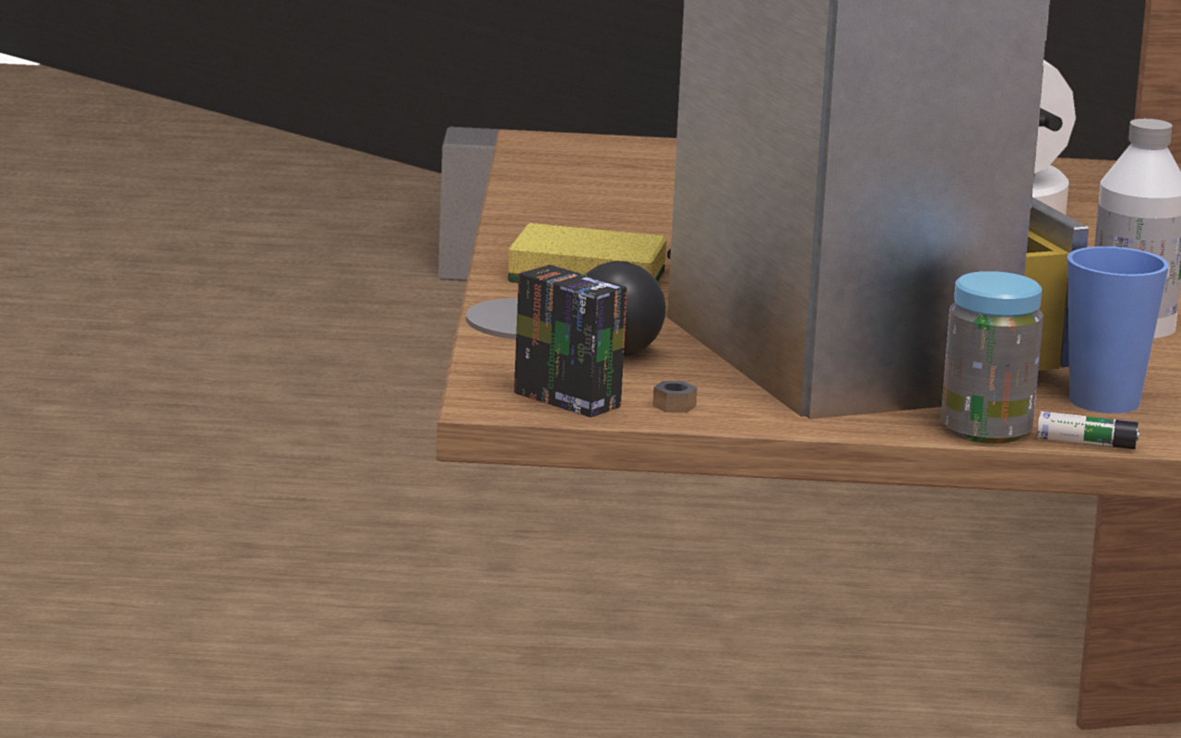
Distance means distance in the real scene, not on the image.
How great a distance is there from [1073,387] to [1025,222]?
4.81 inches

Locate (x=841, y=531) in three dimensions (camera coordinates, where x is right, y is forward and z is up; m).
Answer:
(0.340, 4.770, -0.221)

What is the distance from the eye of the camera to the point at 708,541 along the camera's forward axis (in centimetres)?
471.4

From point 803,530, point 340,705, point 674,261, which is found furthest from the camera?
point 803,530

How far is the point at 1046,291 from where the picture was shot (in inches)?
94.97

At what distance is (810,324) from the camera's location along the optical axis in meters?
2.332

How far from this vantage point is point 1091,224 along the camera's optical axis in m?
2.838

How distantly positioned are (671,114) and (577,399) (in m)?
3.744

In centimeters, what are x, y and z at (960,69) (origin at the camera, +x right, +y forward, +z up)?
(24.4, 230.8, 19.7)

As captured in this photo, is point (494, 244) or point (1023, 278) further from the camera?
point (494, 244)

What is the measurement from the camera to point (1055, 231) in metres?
2.425

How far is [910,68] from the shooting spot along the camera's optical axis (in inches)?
90.28

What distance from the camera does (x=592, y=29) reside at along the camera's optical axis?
6119mm

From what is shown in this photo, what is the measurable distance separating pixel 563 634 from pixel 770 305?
80.46 inches

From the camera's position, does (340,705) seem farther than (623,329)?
Yes

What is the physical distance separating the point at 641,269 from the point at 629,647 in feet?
6.428

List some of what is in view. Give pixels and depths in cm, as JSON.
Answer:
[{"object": "sponge", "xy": [583, 249], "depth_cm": 260.7}, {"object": "jar", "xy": [992, 357], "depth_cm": 229.2}]

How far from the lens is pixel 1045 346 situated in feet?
7.959
